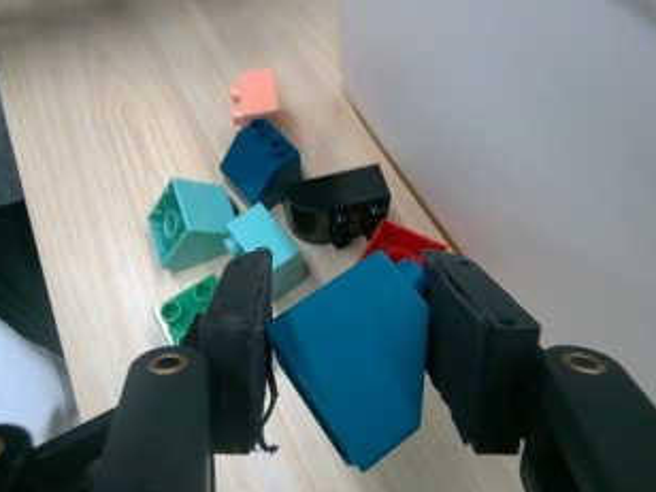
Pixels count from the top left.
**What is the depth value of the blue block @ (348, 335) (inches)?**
3.5 in

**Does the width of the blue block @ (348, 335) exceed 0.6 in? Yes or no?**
Yes

